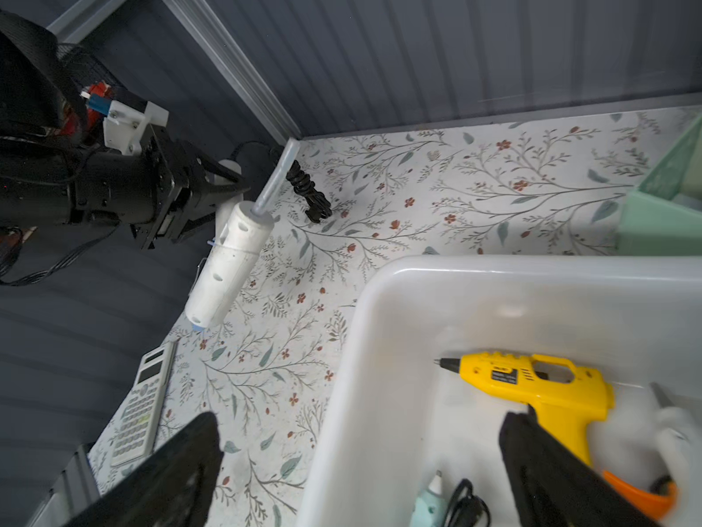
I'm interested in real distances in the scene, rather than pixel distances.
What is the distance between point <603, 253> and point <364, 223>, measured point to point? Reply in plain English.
Measured point to point, point <603, 253> and point <364, 223> are 30.4 centimetres apart.
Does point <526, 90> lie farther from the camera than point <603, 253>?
yep
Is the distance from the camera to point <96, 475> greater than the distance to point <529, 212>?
yep
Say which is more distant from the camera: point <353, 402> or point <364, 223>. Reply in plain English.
Between point <364, 223> and point <353, 402>, the one that lies farther from the camera is point <364, 223>.
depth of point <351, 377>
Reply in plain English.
Seen from the camera, point <351, 377> lies at a depth of 21.5 centimetres.
